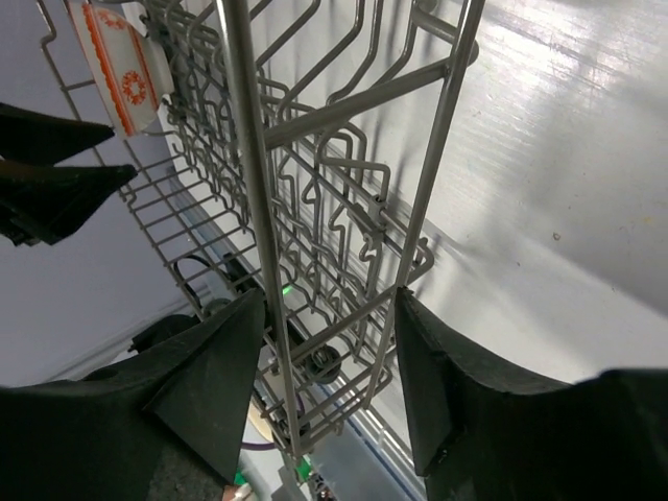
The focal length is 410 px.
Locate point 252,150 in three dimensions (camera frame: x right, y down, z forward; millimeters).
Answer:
(-16, -17, 71)

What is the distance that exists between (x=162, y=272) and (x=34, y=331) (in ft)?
0.69

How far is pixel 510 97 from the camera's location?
0.13 meters

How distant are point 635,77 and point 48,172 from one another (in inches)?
13.17

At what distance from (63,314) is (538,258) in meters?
0.75

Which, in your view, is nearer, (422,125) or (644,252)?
(644,252)

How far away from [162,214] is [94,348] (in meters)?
0.30

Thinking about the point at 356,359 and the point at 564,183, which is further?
the point at 356,359

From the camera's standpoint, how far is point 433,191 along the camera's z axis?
0.18 metres

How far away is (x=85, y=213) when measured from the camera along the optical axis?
0.33m

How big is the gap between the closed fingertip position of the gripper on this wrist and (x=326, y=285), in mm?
179

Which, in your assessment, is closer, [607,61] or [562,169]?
[607,61]

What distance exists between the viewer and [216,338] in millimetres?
97

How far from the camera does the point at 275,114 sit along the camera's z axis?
25.8cm

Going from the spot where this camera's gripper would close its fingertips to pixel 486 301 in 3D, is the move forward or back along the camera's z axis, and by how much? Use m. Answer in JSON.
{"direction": "forward", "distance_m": 0.038}

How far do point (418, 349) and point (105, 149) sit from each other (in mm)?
590

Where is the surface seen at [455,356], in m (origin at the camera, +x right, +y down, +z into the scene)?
(0.024, 0.023, 0.086)

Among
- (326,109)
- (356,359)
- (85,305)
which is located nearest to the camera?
(326,109)

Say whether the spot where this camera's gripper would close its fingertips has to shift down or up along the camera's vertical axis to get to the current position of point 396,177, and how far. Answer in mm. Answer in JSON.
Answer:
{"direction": "up", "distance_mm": 52}

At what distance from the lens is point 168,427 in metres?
0.07

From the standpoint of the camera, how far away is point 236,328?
0.11 meters

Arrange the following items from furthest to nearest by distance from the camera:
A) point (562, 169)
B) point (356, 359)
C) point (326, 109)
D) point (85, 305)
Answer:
1. point (85, 305)
2. point (356, 359)
3. point (562, 169)
4. point (326, 109)

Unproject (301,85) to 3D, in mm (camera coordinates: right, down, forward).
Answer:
(-22, -88, 222)

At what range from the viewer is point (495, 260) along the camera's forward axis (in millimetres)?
171

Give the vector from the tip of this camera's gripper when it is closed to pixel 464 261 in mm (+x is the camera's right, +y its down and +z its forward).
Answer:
(61, -12, 38)

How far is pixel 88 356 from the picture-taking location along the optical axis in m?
0.75

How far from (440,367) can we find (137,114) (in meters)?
0.37
